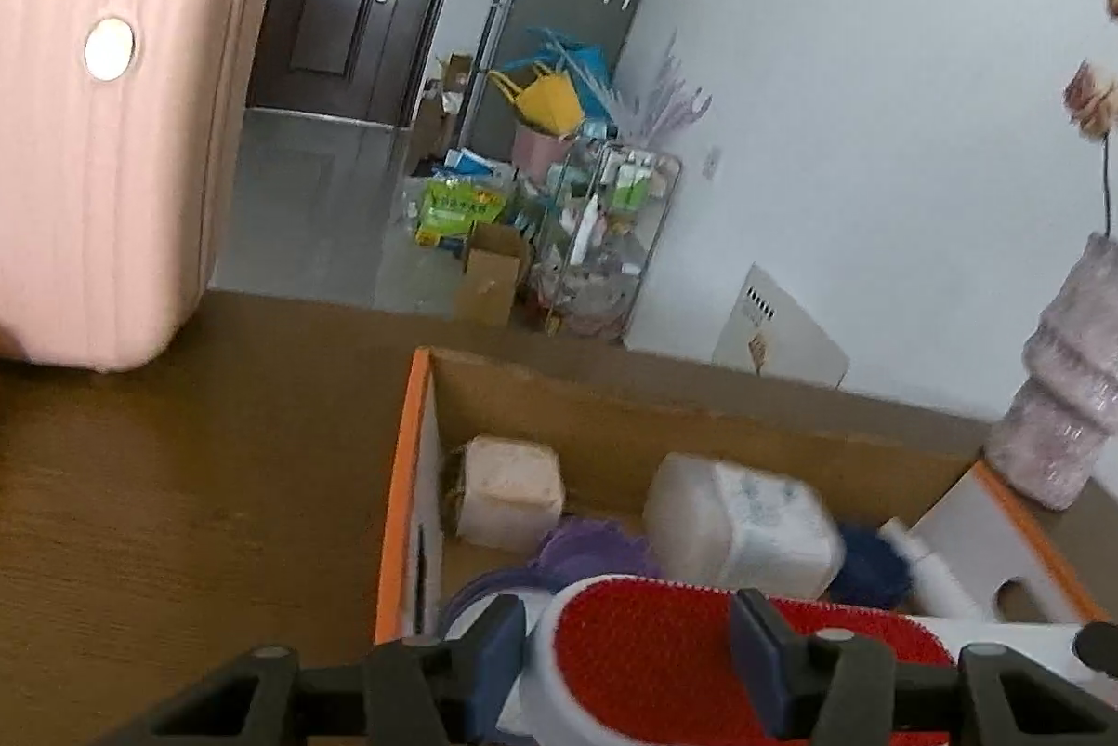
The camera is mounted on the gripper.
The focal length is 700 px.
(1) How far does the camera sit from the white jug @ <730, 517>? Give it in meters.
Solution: 0.308 meters.
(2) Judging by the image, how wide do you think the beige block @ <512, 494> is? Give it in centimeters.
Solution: 4.6 centimeters.
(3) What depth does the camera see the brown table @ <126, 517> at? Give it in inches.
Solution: 9.4 inches.
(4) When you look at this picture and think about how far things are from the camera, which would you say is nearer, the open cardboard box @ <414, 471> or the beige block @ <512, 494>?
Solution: The open cardboard box.
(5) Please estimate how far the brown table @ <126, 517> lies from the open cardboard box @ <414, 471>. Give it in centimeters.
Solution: 14.4 centimeters.
